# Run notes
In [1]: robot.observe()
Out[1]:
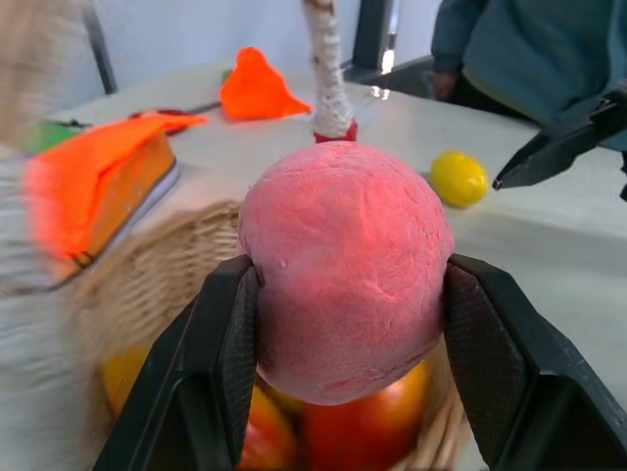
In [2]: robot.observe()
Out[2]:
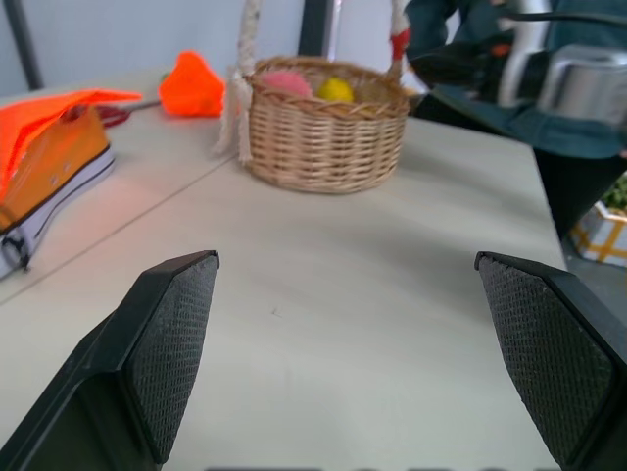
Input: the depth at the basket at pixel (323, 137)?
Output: About 38.9 centimeters
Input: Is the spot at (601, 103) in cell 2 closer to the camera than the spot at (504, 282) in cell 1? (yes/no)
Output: No
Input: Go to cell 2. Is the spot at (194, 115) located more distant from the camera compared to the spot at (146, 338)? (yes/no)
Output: Yes
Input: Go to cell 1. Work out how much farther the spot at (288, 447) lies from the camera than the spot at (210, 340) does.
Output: About 11.4 centimeters
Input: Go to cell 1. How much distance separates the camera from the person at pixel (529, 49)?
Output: About 65.5 centimeters
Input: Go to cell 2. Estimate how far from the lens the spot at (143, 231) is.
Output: About 33.8 centimeters
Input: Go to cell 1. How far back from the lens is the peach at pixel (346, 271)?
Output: About 8.2 centimeters
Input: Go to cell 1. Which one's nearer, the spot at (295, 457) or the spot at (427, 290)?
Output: The spot at (427, 290)
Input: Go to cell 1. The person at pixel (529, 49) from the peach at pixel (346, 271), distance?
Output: About 75.4 centimeters
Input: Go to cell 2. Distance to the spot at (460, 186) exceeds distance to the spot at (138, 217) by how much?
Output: About 12.6 centimeters
